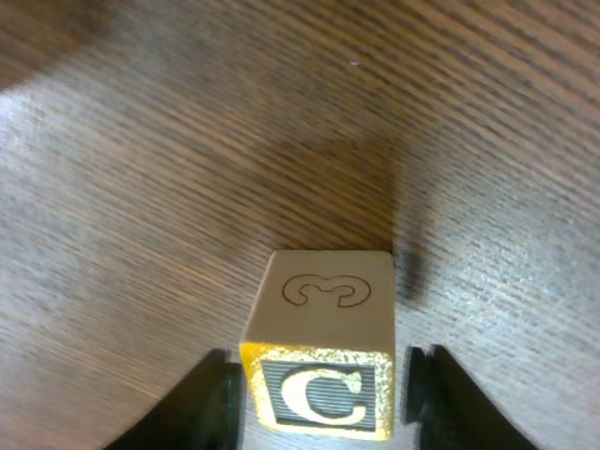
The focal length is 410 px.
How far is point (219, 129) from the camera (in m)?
0.086
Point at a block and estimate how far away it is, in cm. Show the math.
Location: (318, 343)
Edge pixels: (240, 345), (394, 345)
Apparent size = 394 - 240 = 154 px
Physical size ≈ 2.9 cm
Depth = focal length * physical size / apparent size = 410 * 2.9 / 154 = 7.7 cm
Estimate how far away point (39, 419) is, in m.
0.175
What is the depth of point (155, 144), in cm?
9.1
